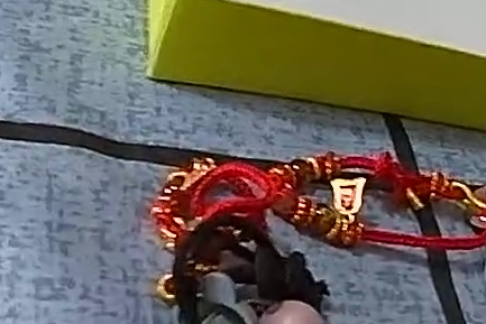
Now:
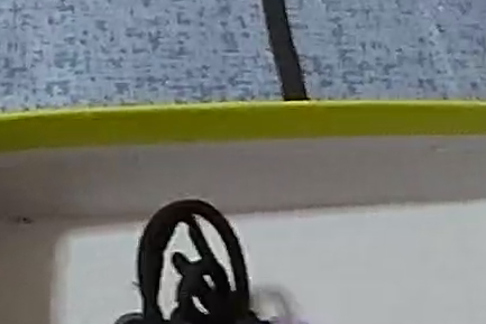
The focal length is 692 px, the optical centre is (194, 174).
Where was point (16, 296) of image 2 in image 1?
out of view
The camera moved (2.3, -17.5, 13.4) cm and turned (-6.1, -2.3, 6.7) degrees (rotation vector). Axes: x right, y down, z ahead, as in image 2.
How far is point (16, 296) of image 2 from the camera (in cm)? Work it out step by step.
Match in image 1: out of view, so can't triangulate
Depth by eye ≈ 13.6 cm
